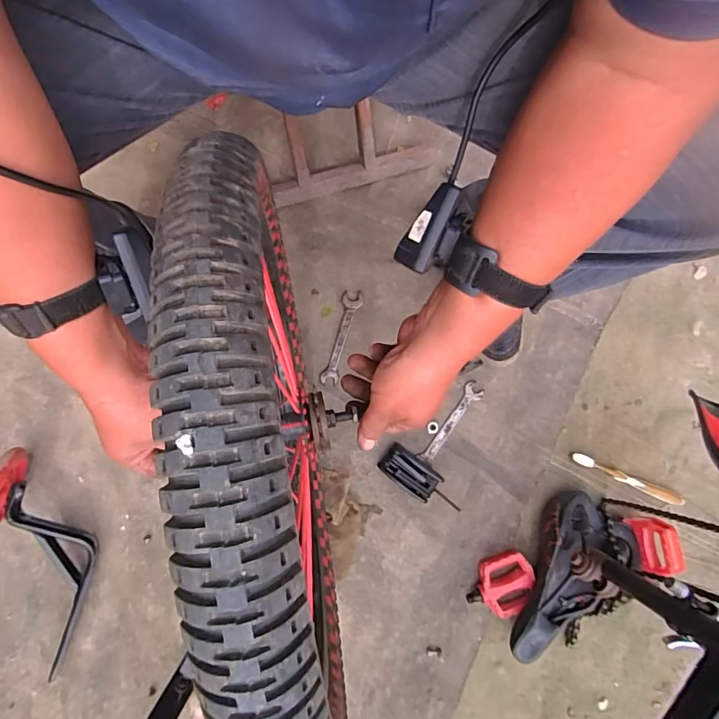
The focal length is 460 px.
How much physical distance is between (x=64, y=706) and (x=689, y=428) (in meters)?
0.945

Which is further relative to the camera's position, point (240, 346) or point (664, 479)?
point (664, 479)

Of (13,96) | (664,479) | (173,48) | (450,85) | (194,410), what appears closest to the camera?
(194,410)

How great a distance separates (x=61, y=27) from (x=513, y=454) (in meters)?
0.688

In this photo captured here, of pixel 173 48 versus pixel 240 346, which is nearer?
pixel 240 346

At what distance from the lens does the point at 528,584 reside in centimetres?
64.8

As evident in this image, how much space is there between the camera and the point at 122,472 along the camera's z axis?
652 mm

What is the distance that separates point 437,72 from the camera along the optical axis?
1.144ft

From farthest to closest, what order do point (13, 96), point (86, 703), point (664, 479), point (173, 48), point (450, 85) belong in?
point (664, 479) > point (86, 703) > point (450, 85) > point (173, 48) > point (13, 96)

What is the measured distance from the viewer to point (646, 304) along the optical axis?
751 millimetres

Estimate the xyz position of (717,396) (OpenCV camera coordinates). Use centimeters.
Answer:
(53.3, 5.3, 71.4)

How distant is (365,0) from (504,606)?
2.244 ft

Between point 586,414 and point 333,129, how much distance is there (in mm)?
604

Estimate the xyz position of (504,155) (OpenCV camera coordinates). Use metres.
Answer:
(0.093, -0.132, 0.292)

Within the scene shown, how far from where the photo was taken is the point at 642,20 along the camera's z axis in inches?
7.77

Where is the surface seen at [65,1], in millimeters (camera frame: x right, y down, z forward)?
(-185, -226, 268)

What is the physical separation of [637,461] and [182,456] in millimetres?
711

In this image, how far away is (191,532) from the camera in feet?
0.591

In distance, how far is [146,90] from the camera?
1.065 feet

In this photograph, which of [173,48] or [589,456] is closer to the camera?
[173,48]

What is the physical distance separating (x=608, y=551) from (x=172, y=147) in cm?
88.3

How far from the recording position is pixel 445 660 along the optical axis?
0.642m

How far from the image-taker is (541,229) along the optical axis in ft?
0.932
